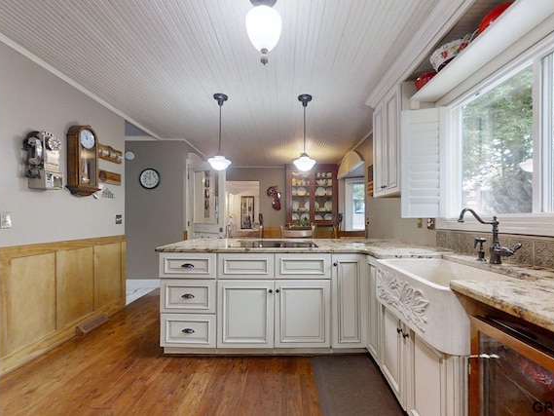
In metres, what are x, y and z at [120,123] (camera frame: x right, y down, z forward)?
(-1.95, -1.06, 3.69)

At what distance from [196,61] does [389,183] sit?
1929mm

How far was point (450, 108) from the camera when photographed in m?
2.17

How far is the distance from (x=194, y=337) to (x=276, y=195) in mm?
4766

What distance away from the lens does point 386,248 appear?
2.27 meters

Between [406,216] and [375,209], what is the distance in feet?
5.86

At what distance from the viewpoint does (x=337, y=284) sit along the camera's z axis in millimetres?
2303

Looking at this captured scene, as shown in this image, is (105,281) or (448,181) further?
(105,281)

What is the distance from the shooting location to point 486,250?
1.75m

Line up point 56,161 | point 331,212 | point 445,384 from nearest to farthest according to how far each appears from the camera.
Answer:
point 445,384 → point 56,161 → point 331,212

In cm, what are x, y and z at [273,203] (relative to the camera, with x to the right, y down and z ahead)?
(-8, -11, 690)

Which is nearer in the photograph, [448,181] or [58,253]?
[448,181]

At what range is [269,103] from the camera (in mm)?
3216

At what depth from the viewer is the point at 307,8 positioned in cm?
174

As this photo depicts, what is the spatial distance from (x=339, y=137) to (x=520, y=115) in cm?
306

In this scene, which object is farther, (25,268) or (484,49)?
(25,268)

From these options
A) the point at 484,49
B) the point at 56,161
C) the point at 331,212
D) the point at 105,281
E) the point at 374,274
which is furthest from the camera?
the point at 331,212

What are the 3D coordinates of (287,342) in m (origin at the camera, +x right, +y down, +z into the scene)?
(0.09, 1.08, 2.30)

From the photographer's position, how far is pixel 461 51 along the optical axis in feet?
5.36

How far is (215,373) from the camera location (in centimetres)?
214

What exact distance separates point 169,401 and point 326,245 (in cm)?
158

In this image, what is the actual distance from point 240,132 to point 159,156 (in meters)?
1.44

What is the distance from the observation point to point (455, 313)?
1.07 m
